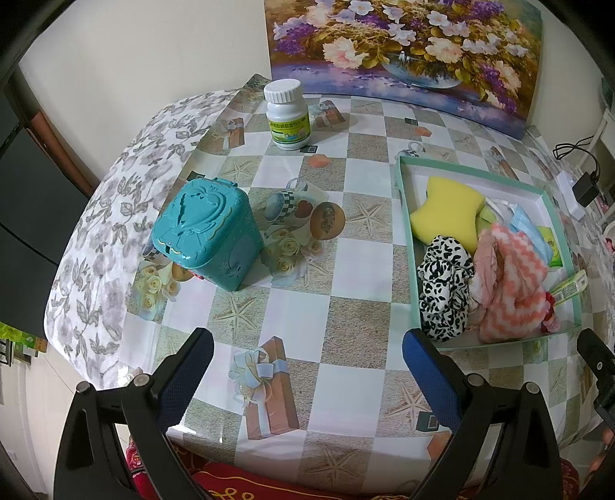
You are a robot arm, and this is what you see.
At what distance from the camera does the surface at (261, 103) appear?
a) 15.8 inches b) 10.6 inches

a) 15.8 inches

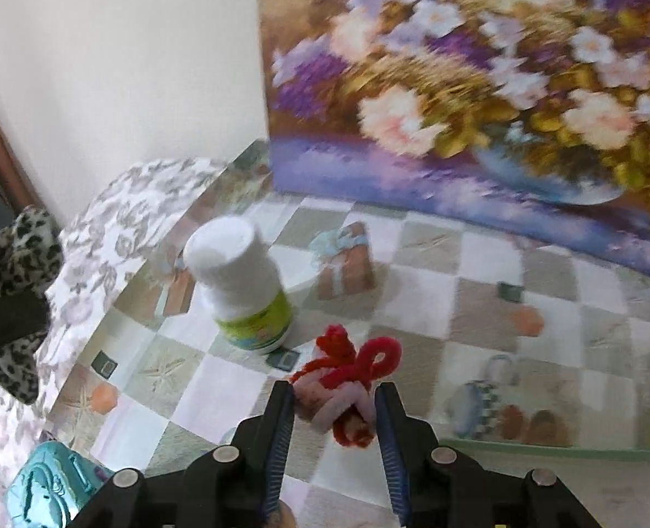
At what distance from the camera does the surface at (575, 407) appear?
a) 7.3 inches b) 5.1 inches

a) 7.3 inches

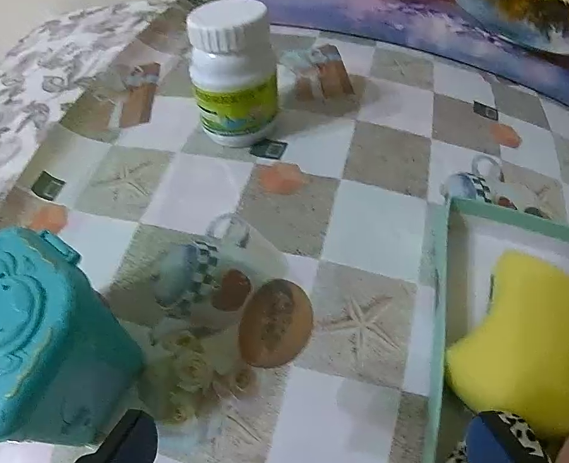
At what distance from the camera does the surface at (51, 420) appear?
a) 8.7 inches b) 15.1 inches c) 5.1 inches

c) 5.1 inches

